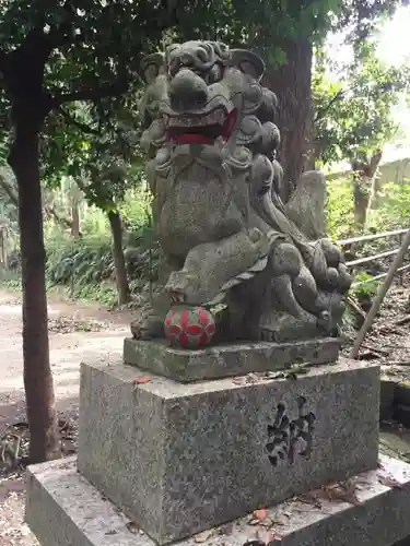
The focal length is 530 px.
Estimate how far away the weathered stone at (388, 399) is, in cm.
406.6
